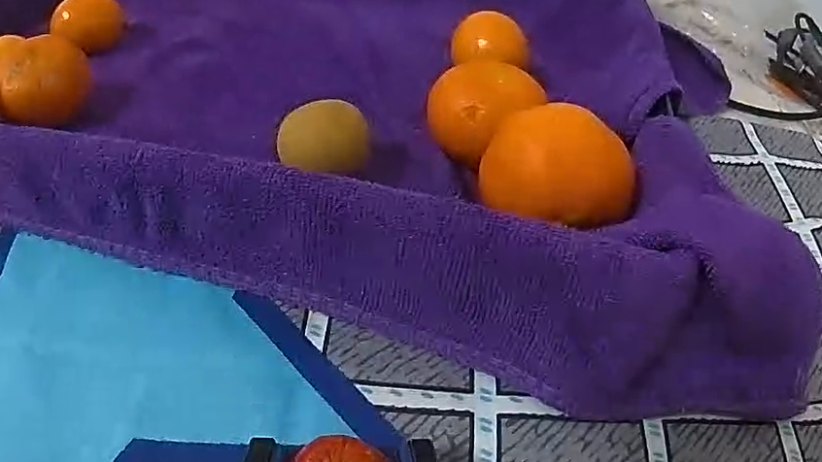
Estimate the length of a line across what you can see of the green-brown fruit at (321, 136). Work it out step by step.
True span ≈ 2.7 cm
Opposite edges: (277, 136), (369, 136)
Span in pixels = 369 - 277 = 92 px
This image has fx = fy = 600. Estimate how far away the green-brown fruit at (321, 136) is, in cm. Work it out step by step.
Distance = focal length * true span / span in pixels = 600 * 2.7 / 92 = 17.6 cm
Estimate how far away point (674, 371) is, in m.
0.125
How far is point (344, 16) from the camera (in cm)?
26.6
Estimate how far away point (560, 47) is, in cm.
24.2
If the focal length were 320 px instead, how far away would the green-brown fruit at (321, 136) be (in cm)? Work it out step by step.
Distance = focal length * true span / span in pixels = 320 * 2.7 / 92 = 9.4 cm
